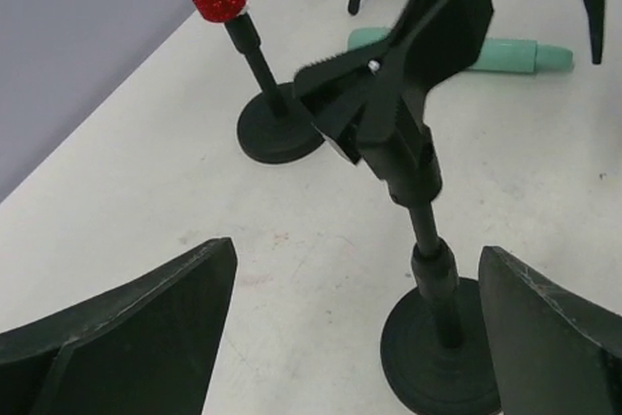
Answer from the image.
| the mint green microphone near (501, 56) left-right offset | 13 cm to the right. |
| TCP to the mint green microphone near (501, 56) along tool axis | 36 cm. |
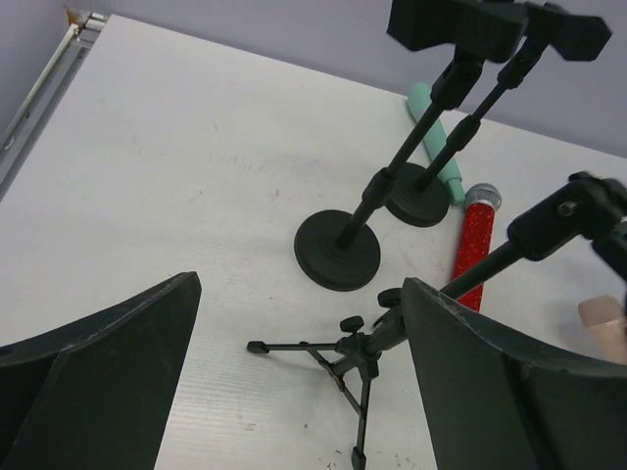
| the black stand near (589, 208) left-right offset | 11 cm to the right. |
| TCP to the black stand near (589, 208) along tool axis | 2 cm. |
